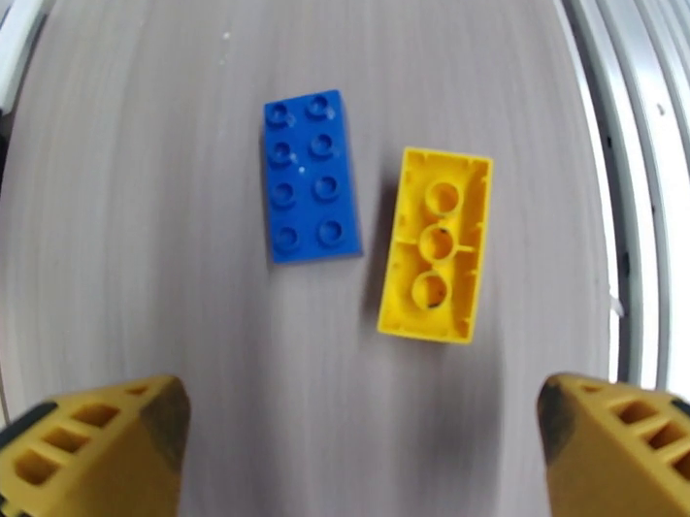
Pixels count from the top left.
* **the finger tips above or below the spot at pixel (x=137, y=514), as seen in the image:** Above
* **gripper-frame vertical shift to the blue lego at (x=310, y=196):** Up 0.9 inches
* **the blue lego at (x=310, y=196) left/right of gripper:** Left
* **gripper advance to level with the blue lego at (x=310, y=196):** 2.9 inches
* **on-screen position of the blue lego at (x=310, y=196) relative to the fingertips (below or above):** Above
